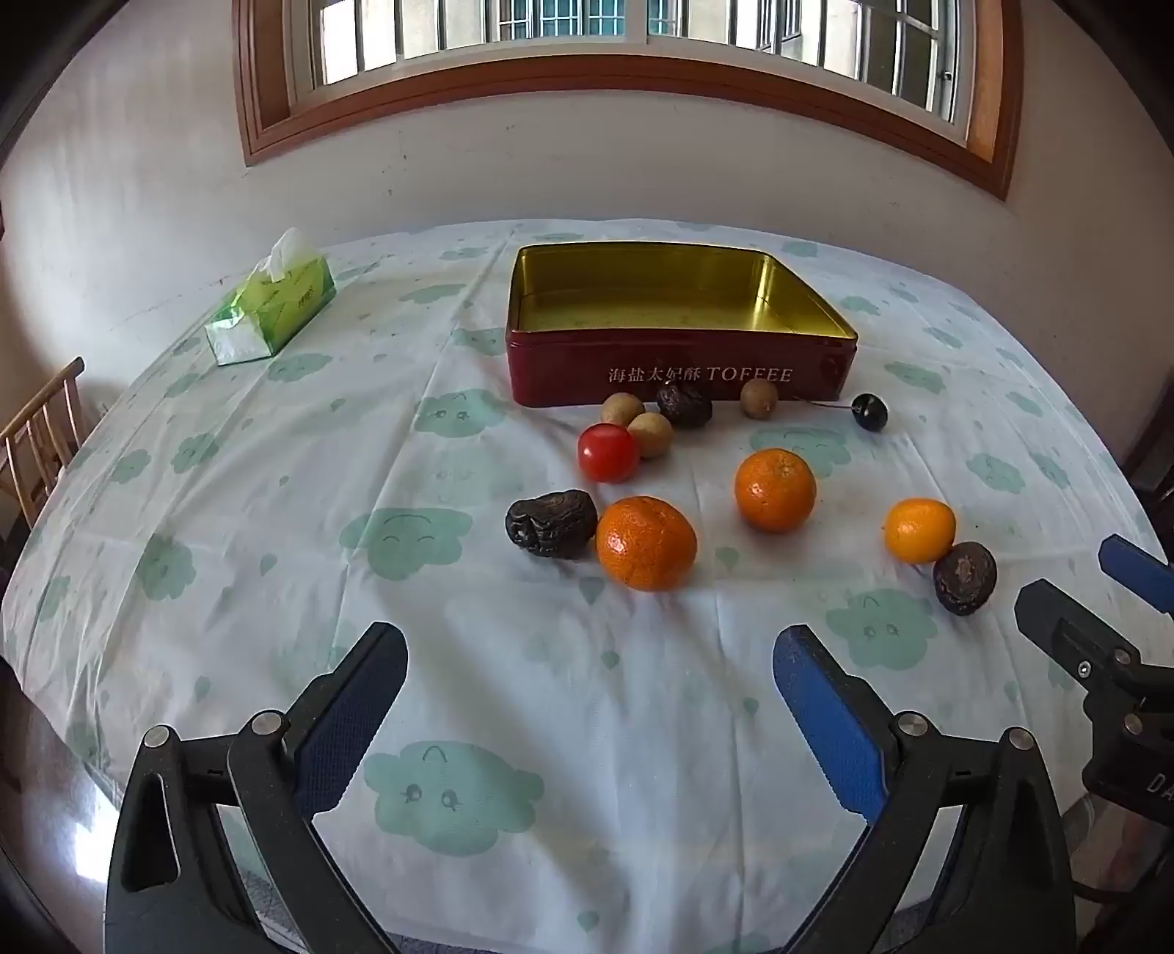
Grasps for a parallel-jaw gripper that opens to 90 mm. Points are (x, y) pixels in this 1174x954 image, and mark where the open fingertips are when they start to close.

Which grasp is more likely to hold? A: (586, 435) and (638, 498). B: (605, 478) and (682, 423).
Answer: A

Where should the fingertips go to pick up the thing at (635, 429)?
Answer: [[557, 470], [689, 442]]

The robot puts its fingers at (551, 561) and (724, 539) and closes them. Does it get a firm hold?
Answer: Yes

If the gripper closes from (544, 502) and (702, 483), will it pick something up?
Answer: No

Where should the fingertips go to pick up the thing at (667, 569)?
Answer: [[572, 547], [716, 572]]

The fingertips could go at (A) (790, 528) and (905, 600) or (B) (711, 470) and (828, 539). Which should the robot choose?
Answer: B

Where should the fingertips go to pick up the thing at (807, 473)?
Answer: [[713, 477], [825, 530]]

